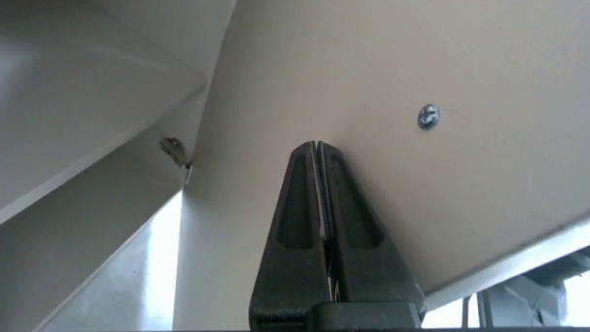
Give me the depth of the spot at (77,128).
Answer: Approx. 30.8 cm.
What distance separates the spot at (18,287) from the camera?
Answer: Approx. 42.8 cm.
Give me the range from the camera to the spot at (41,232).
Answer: Approx. 47.9 cm.
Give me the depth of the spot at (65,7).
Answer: Approx. 41.4 cm.
